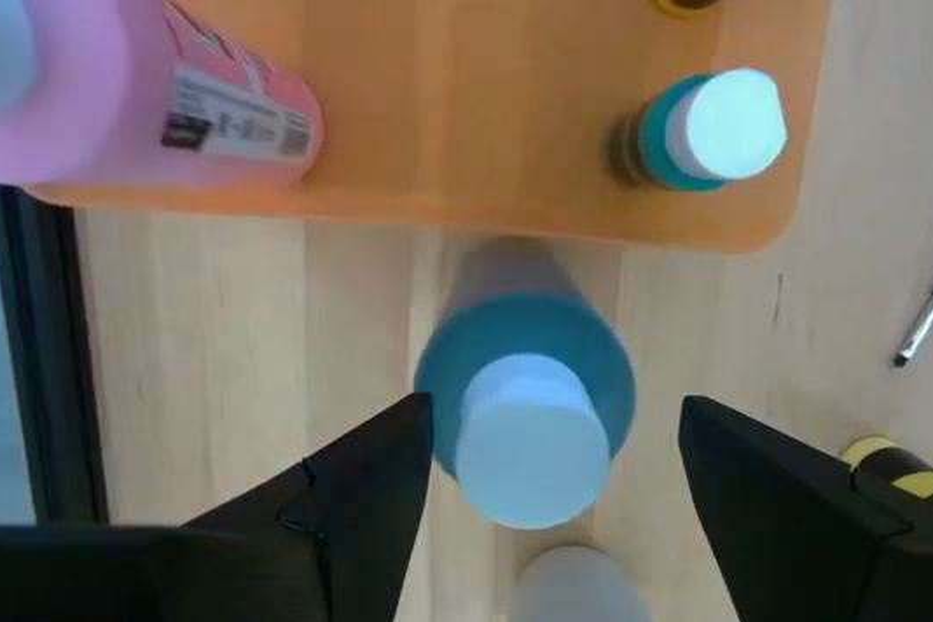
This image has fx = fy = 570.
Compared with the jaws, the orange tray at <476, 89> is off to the left.
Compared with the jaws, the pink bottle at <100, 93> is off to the left.
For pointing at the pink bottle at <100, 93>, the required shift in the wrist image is up.
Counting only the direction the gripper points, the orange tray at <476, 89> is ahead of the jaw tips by 16cm.
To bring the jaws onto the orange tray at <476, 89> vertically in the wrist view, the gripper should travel 7cm up.
